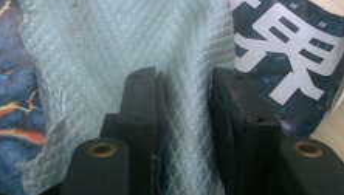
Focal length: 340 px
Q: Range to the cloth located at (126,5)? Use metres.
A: About 0.104 m.
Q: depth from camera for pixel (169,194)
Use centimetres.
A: About 8.2 cm.
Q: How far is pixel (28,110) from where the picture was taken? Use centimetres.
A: About 10.6 cm.
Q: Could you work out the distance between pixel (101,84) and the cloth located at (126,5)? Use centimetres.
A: About 2.7 cm.
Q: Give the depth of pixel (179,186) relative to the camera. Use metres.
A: About 0.082 m.
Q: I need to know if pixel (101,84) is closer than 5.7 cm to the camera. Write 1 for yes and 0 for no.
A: 0
